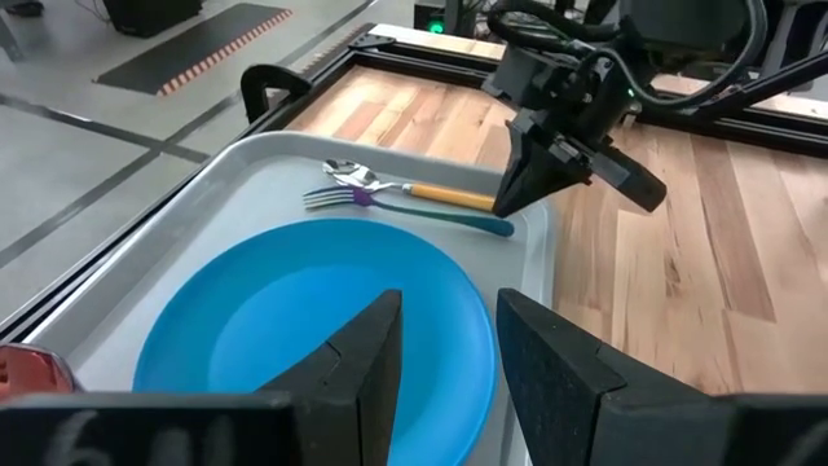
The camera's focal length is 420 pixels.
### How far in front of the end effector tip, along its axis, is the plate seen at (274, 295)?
The approach depth from the fingertips to the plate is about 8.5 in.

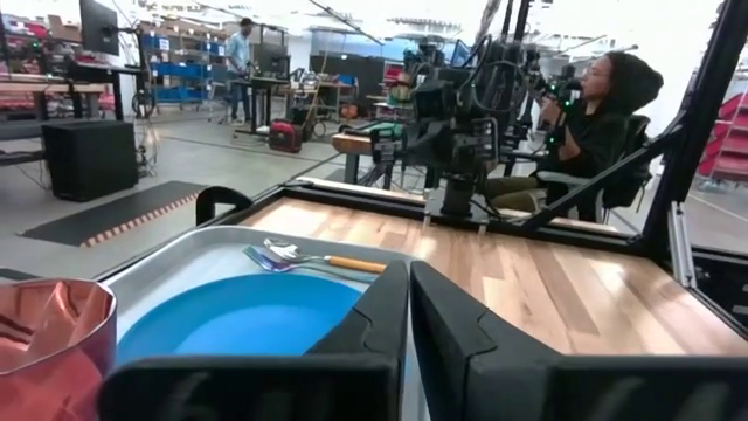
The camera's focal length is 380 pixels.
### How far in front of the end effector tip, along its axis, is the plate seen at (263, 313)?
The approach depth from the fingertips to the plate is about 9.9 in.

